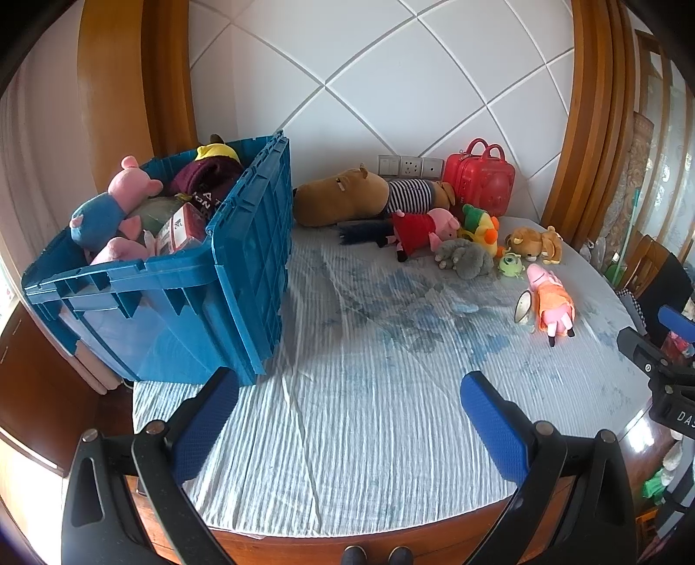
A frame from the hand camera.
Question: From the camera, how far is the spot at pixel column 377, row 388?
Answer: 42.2 centimetres.

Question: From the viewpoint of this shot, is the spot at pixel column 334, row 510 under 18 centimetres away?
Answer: No.

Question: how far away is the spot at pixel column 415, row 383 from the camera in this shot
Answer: 42.9 centimetres.

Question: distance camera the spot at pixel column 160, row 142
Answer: 58.7 centimetres.

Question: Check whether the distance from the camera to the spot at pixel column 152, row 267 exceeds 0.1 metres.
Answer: Yes.

